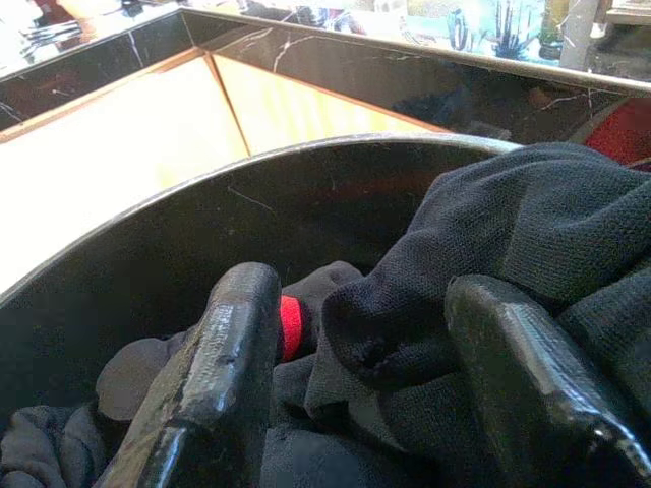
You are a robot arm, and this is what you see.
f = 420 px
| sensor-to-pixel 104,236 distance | 22cm. |
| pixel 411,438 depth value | 10cm. |
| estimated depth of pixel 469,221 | 11cm. |
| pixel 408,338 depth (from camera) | 12cm. |
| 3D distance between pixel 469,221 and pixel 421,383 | 4cm. |
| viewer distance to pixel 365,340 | 12cm. |
